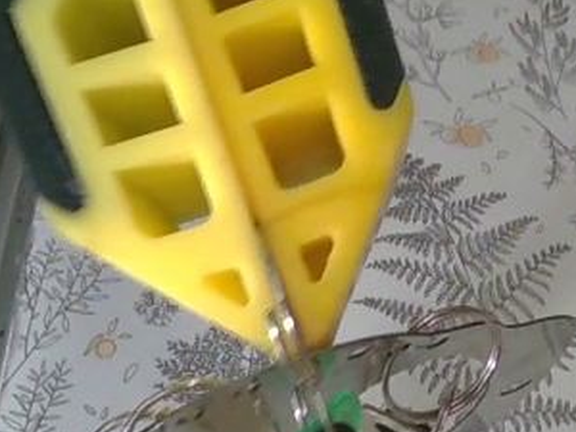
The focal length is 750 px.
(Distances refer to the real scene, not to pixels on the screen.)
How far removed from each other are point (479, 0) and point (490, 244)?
15.7 cm

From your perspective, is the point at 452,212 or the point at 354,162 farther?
the point at 452,212

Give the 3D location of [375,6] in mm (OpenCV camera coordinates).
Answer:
(12, -28, 99)

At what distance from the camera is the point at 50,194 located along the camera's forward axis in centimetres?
10.0

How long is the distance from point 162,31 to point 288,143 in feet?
0.072

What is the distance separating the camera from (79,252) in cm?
31.7

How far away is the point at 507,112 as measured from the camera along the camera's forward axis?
1.205 feet

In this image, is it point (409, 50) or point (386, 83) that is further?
point (409, 50)

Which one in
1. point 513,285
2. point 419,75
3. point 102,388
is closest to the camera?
point 102,388

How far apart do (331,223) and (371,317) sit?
0.210m

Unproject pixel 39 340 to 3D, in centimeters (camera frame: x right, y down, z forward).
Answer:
(-9.5, 4.8, 29.5)

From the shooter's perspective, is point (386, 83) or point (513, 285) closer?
point (386, 83)

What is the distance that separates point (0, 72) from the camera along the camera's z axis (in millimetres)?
99

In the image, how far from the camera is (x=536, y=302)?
1.021 ft

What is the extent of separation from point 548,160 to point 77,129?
0.296m

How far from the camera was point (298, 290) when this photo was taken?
0.335 ft

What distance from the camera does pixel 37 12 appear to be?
0.098 metres

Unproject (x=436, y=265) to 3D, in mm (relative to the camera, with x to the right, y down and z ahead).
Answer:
(64, 22, 319)

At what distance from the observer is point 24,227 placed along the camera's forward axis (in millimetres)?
329

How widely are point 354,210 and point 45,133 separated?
41mm

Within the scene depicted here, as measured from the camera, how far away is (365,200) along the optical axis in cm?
10.2

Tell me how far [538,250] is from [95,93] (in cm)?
26.6

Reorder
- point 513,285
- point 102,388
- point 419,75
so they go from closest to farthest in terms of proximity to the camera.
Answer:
point 102,388
point 513,285
point 419,75
